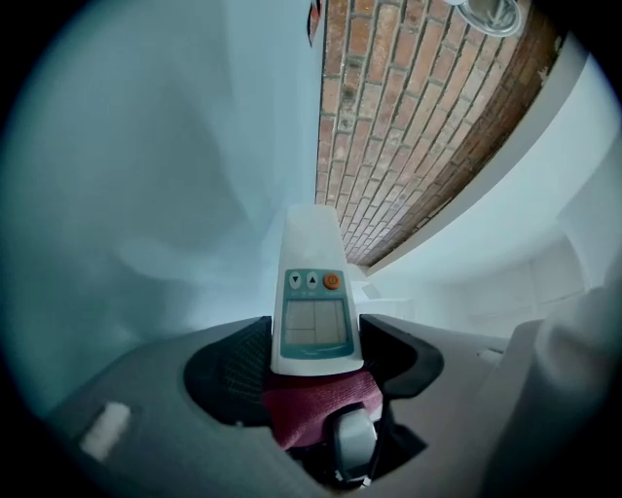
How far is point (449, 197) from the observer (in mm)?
528

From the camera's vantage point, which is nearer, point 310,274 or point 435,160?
point 310,274

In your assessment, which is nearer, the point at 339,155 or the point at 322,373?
the point at 322,373

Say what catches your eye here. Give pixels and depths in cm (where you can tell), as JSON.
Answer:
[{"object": "cloth", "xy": [321, 403]}, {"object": "remote control", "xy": [313, 292], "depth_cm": 9.3}]

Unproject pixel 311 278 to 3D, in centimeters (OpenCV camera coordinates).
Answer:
(0.0, 2.0, 9.7)

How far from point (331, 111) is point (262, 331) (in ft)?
1.783

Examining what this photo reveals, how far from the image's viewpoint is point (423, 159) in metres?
0.410

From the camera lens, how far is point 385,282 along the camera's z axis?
1501mm

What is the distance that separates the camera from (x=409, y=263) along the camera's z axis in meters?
1.012

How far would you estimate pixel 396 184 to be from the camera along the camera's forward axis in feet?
1.811

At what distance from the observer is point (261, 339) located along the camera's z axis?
74mm

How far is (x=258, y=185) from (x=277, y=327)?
12.7 centimetres

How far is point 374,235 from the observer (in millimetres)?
970

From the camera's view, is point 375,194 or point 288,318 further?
point 375,194

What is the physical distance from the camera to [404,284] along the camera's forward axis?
4.979 feet

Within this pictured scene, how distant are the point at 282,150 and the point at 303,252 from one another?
154 mm

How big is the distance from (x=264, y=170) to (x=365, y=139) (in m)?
0.460

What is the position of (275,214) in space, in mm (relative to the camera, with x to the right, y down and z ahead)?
(-52, -51, 209)
